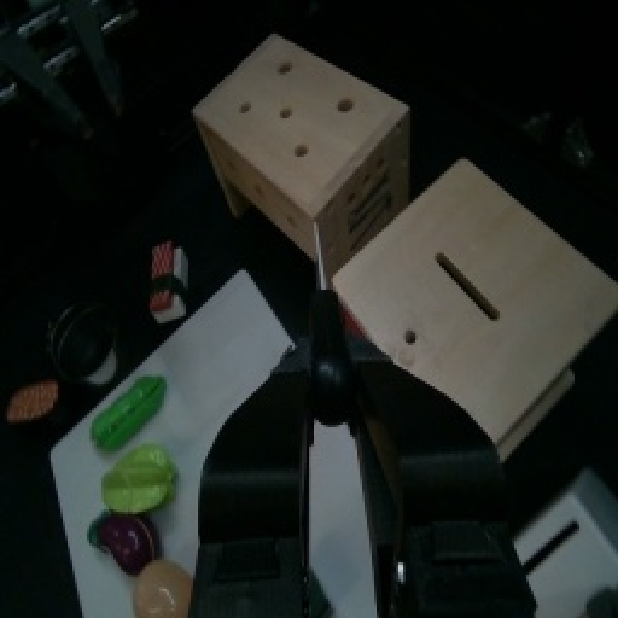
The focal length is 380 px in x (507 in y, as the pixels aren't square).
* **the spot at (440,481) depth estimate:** 7 centimetres
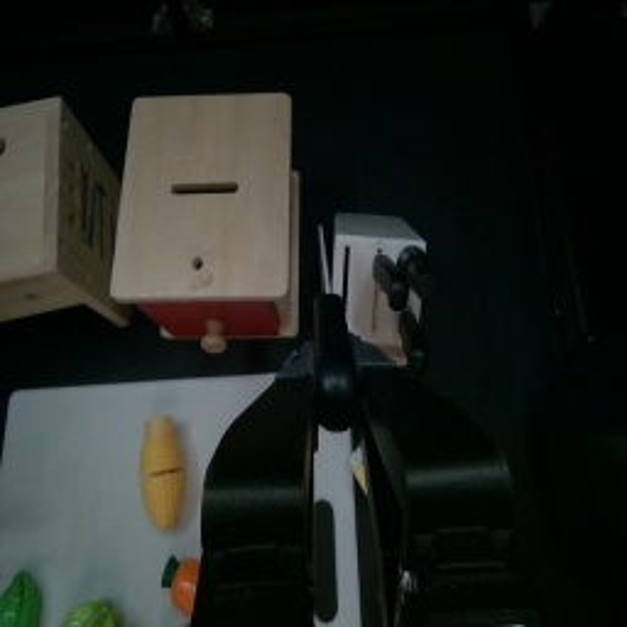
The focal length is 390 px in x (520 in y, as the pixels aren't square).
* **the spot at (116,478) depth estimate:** 39 centimetres
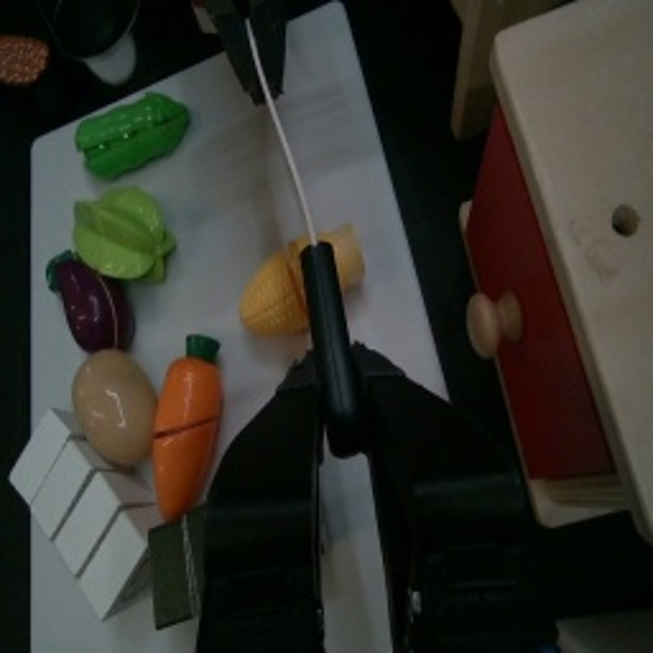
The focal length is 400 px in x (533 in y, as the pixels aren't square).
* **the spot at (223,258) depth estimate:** 28 centimetres
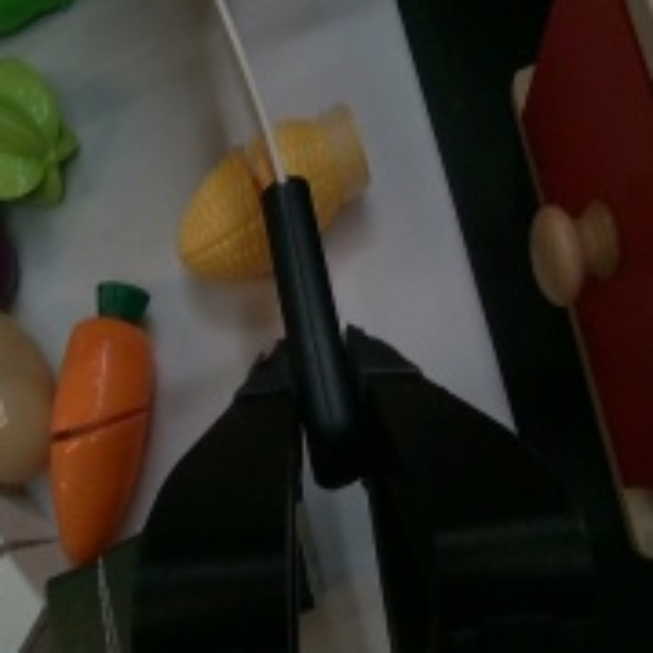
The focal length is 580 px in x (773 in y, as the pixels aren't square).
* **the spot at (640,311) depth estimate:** 17 centimetres
